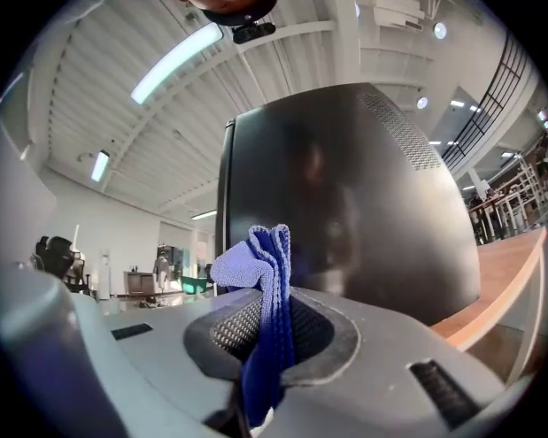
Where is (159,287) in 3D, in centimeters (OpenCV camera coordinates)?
(-410.3, 242.9, 360.4)

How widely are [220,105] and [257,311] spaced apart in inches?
91.70

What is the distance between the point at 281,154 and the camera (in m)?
0.195

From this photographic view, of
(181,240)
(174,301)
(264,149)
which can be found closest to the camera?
(264,149)

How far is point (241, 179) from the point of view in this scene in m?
0.207

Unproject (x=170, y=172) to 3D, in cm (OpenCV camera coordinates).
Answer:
(-238.6, -107.0, 254.9)

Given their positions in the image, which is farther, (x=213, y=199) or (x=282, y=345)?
(x=213, y=199)

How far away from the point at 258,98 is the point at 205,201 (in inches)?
125.96

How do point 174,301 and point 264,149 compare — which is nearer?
point 264,149

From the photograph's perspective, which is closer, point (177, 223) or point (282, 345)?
point (282, 345)

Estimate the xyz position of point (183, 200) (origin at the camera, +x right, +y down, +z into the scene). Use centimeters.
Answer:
(-263.0, -54.9, 345.2)

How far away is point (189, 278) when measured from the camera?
14.668 ft

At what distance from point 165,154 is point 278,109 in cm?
299.2

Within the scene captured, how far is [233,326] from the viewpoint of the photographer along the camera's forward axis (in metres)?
0.060

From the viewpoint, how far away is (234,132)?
0.863ft

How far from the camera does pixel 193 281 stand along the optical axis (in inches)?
178.82

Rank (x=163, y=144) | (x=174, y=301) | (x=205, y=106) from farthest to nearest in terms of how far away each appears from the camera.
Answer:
(x=174, y=301), (x=163, y=144), (x=205, y=106)

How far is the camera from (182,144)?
6.489 ft

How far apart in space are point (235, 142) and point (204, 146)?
253.2 centimetres

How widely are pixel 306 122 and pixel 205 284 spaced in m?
6.522

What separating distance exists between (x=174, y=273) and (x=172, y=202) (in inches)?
111.31

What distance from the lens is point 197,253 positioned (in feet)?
16.916

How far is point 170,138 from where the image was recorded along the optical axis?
178.2cm
